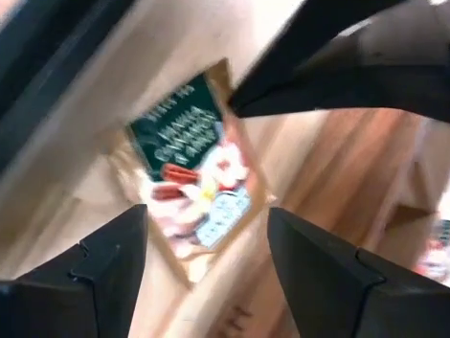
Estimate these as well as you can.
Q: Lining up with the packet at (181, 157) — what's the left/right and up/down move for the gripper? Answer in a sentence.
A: That's 12 mm to the left and 18 mm up.
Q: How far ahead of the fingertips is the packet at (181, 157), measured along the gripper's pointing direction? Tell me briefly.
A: Around 18 mm forward.
